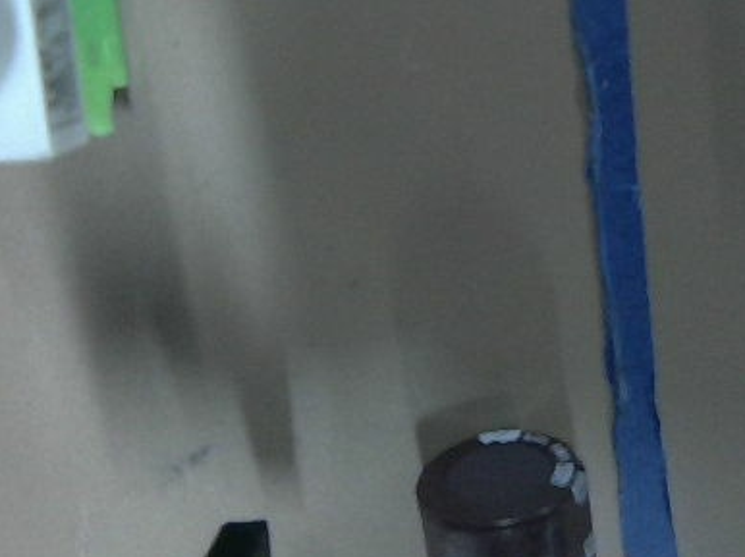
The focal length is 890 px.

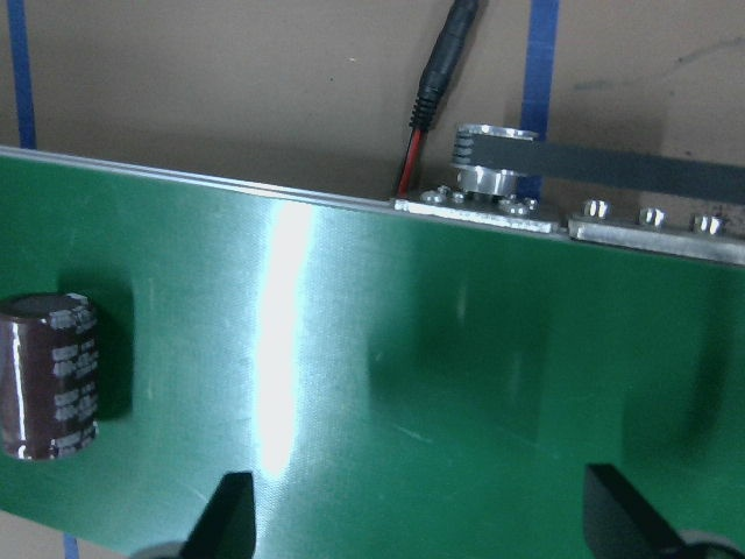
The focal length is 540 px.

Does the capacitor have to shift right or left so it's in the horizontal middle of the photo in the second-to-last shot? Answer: left
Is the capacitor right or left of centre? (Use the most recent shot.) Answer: left
